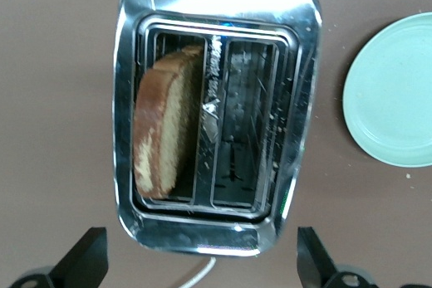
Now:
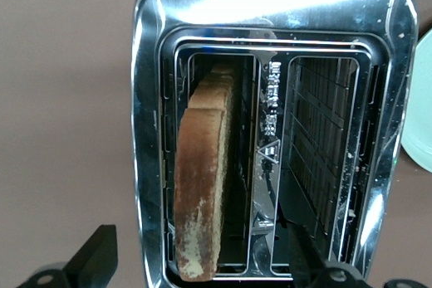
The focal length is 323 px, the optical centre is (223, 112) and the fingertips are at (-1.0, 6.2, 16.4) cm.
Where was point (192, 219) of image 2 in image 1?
[144, 142]
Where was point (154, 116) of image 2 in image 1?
[128, 75]
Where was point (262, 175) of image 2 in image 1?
[205, 126]
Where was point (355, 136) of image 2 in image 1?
[275, 102]
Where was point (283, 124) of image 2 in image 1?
[224, 91]
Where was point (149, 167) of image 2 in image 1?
[123, 112]
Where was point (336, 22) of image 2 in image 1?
[261, 16]
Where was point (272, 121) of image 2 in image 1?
[213, 85]
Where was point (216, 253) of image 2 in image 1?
[166, 181]
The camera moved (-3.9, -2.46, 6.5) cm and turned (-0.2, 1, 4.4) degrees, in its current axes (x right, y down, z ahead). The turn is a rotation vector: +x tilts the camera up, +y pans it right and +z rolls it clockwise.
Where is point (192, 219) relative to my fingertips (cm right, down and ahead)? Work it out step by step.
Same point in image 1: (144, 142)
Lens distortion: small
Without the rotation = (144, 142) rotated by (0.2, -1, -4.4) degrees = (141, 147)
Parallax in y = 147 - 219 = -72 px
Pixels from centre = 147 - 112 = 35 px
Depth = (focal length × move down - pixels from centre × move ahead) / parallax = (323 × (-2.46) - 35 × 6.5) / (-72) = (-794.58 - 227.5) / (-72) = -1022.08 / (-72) = 14.2 cm
Right of the camera = (x - centre x) × depth / focal length = (192 - 223) × 14.2 / 323 = -1.4 cm
Down from the camera = (y - centre y) × depth / focal length = (219 - 112) × 14.2 / 323 = 4.7 cm
Offset = (right, down, depth) - fingertips = (-1.4, 4.7, 14.2) - (-1.0, 6.2, 16.4) = (-0.4, -1.5, -2.2) cm
Would the fingertips close on that exact spot? maybe
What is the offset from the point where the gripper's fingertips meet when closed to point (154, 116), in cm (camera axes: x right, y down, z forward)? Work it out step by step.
Same point in image 1: (128, 75)
Lens distortion: small
Without the rotation = (128, 75) rotated by (0.2, -1, -4.4) degrees = (119, 81)
Parallax in x = 119 - 154 = -35 px
Pixels from centre = 119 - 223 = -104 px
Depth = (focal length × move right - pixels from centre × move ahead) / parallax = (323 × (-3.9) - (-104) × 6.5) / (-35) = (-1259.7 - (-676)) / (-35) = -583.7 / (-35) = 16.7 cm
Right of the camera = (x - centre x) × depth / focal length = (154 - 223) × 16.7 / 323 = -3.6 cm
Down from the camera = (y - centre y) × depth / focal length = (116 - 112) × 16.7 / 323 = 0.2 cm
Offset = (right, down, depth) - fingertips = (-3.6, 0.2, 16.7) - (-1.0, 6.2, 16.4) = (-2.6, -6.0, 0.3) cm
Would the fingertips close on that exact spot? no
